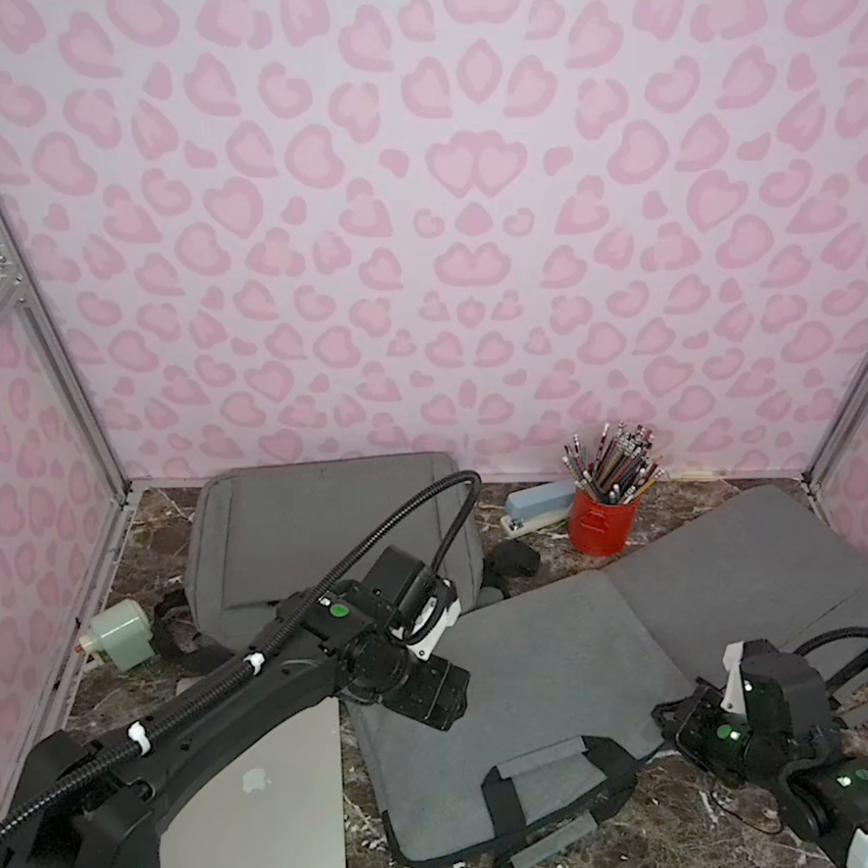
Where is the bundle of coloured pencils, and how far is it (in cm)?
(622, 465), 104.5 cm
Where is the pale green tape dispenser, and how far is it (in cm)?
(120, 631), 96.1 cm
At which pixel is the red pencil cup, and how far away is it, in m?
(598, 529), 1.084 m
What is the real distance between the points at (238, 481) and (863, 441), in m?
0.99
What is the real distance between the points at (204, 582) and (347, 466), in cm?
29.5
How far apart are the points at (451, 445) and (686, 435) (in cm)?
38.9
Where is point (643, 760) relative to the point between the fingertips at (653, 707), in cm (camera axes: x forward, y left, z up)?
-2.6, 2.0, -5.3
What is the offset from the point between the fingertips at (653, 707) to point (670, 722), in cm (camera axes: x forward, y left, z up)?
-9.5, 1.2, 0.7
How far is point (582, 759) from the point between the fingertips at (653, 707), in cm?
10.1
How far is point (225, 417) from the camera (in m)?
1.17
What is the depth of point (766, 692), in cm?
63.7
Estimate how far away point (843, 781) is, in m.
0.58
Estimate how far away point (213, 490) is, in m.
1.15
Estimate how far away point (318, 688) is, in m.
0.57
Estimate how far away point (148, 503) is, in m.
1.22
